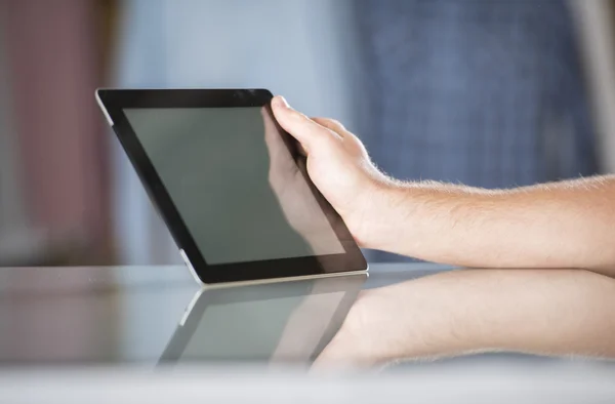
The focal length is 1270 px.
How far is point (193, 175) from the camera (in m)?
1.15
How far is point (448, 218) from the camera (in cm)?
128.0
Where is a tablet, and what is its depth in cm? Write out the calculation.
Position in the image: (230, 184)
Edges: (98, 89), (332, 274)
Span in the image = √((332 - 98)² + (274 - 89)²) = 298 px
Real span ≈ 27.5 cm
Distance from the camera = focal length × real span / span in the image = 1270 × 27.5 / 298 = 117.2 cm
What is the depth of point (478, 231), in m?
1.27
